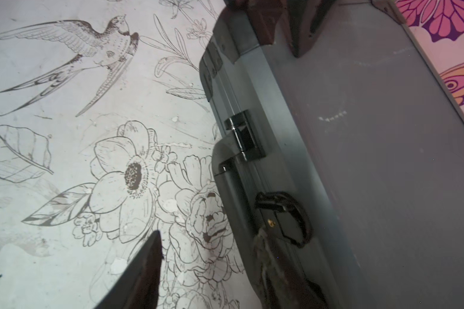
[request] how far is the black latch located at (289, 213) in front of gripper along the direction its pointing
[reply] Close to 2.9 cm.
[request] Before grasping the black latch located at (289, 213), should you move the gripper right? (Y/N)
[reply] Y.
